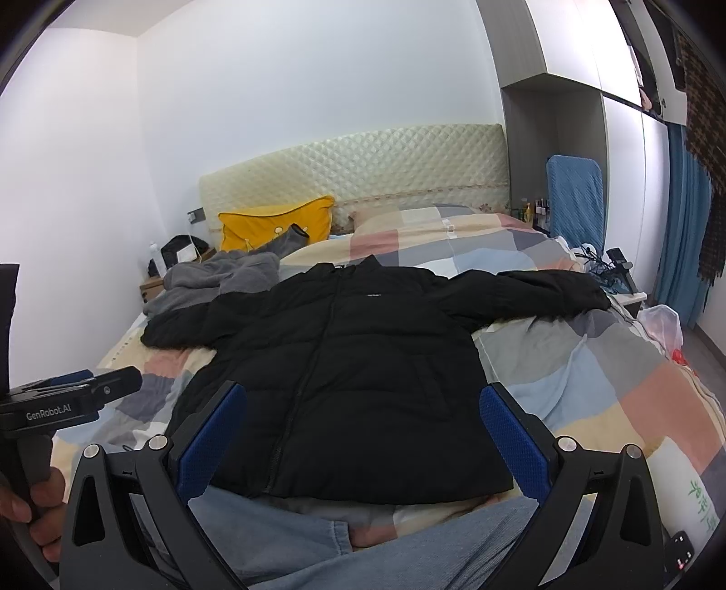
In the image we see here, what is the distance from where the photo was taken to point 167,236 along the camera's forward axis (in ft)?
5.276

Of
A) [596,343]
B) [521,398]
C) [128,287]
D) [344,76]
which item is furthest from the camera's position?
[128,287]

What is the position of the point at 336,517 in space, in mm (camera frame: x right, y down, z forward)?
(-28, 264, 268)

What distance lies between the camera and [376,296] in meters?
0.649

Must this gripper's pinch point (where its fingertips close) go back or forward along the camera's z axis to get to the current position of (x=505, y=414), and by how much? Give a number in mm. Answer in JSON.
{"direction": "back", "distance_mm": 42}

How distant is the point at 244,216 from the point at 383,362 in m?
1.214

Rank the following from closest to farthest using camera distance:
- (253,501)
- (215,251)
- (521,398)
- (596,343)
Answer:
(253,501)
(521,398)
(596,343)
(215,251)

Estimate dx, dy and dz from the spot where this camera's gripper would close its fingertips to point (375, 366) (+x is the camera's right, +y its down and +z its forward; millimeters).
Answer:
(23, 65, 307)

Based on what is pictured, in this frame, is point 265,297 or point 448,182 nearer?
point 265,297

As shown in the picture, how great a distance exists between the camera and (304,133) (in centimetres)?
128.5

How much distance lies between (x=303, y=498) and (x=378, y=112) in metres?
1.564

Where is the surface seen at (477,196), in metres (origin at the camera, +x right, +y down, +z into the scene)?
(0.620, -0.559, 1.312)

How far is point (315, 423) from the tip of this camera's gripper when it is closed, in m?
0.246

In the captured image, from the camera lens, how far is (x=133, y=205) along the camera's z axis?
4.142 feet

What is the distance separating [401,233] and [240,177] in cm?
96.3

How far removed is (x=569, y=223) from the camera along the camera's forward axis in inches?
37.00

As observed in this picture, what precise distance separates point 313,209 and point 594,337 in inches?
48.19

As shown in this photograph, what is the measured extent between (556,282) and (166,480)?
702 millimetres

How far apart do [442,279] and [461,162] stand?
91.1cm

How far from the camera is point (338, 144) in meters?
1.253

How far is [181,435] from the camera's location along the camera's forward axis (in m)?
0.072

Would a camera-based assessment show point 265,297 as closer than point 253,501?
No

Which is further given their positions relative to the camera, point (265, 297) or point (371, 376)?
point (265, 297)

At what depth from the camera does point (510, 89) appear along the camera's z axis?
3.300 ft

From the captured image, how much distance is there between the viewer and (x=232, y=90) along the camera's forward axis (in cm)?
114.8

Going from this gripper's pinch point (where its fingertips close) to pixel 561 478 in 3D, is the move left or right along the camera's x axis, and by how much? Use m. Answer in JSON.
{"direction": "right", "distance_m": 0.054}

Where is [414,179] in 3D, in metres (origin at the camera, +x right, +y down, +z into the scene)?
(0.278, -0.620, 1.300)
